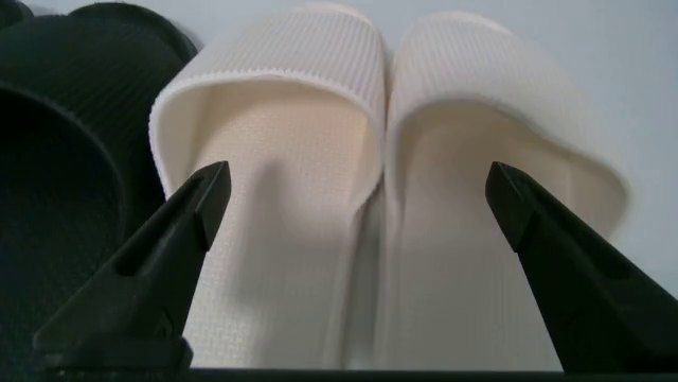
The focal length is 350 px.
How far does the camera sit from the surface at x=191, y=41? About 8.5 inches.
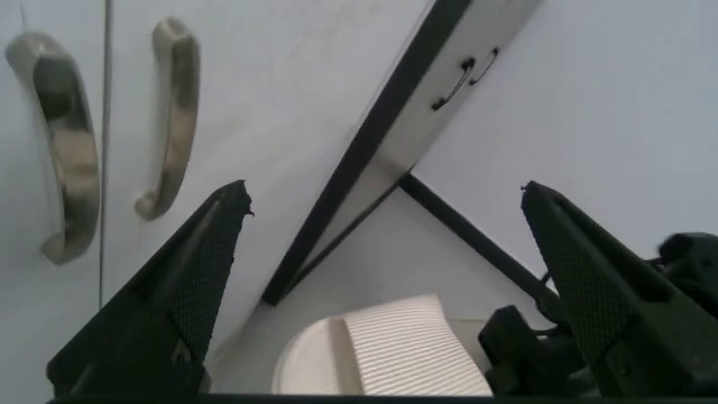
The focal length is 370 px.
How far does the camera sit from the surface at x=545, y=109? About 39.4 inches.
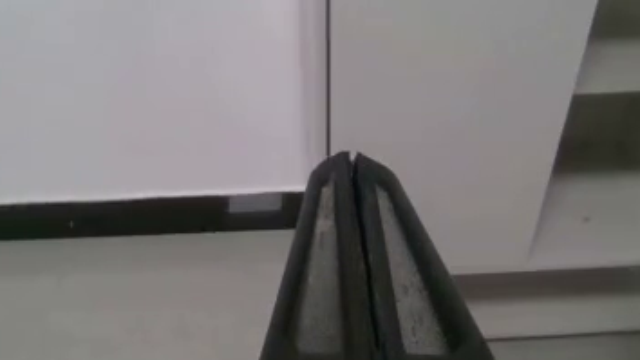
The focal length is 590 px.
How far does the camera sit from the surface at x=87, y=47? About 30.2 inches.
